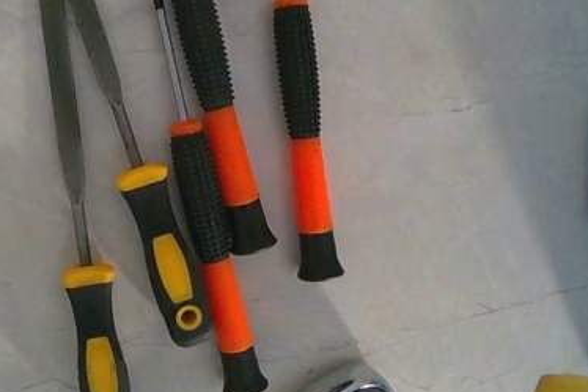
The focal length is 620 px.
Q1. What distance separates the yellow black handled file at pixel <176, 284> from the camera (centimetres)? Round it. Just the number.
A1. 20

